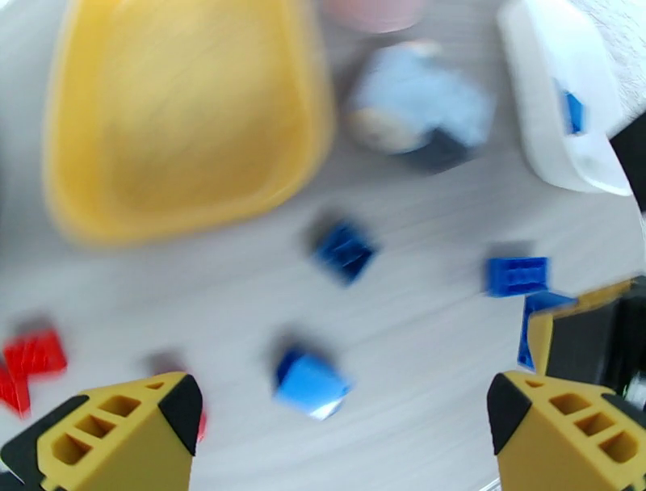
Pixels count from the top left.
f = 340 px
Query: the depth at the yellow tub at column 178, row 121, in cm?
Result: Looks like 20.6 cm.
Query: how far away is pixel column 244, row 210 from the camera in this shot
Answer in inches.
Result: 6.2 in or so.
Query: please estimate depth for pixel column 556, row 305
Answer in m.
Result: Estimated at 0.161 m.
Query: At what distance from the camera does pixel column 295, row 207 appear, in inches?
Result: Roughly 9.0 in from the viewpoint.
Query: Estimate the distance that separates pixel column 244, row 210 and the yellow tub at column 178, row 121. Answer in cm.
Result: Roughly 10.6 cm.
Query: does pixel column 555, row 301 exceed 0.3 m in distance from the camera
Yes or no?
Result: No
